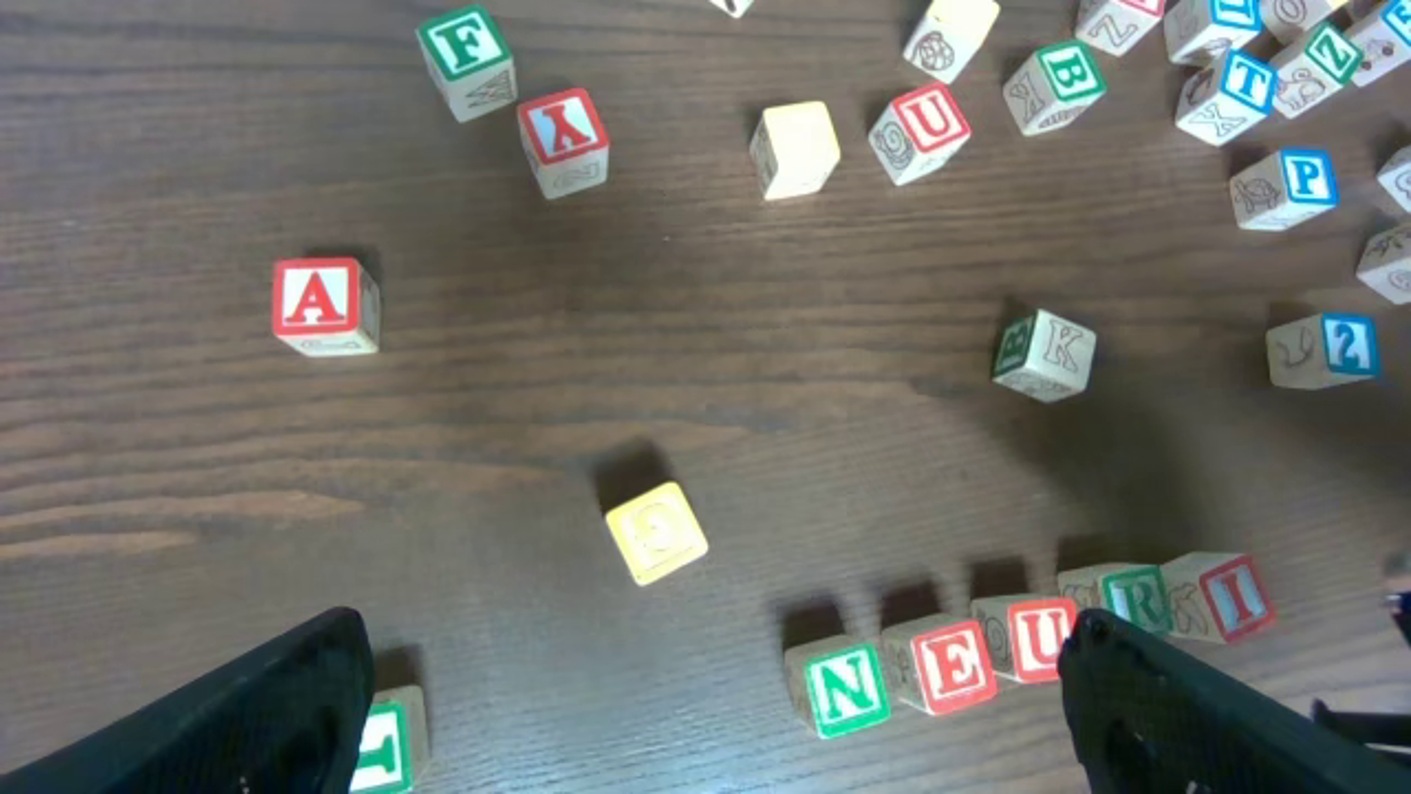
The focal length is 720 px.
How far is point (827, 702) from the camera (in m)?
0.268
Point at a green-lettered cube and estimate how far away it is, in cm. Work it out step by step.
Location: (468, 54)
Opposite edges: (432, 77), (508, 47)
Apparent size = √((508 − 432)² + (77 − 47)²) = 82 px
True size ≈ 3.4 cm
Distance from the camera = focal length × true size / apparent size = 720 × 3.4 / 82 = 29.9 cm
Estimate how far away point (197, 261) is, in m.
0.291
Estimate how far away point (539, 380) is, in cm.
30.4
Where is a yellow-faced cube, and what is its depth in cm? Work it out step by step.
Location: (658, 537)
Opposite edges: (639, 496), (675, 569)
Apparent size = √((675 − 639)² + (569 − 496)²) = 81 px
True size ≈ 3.0 cm
Distance from the camera = focal length × true size / apparent size = 720 × 3.0 / 81 = 26.7 cm
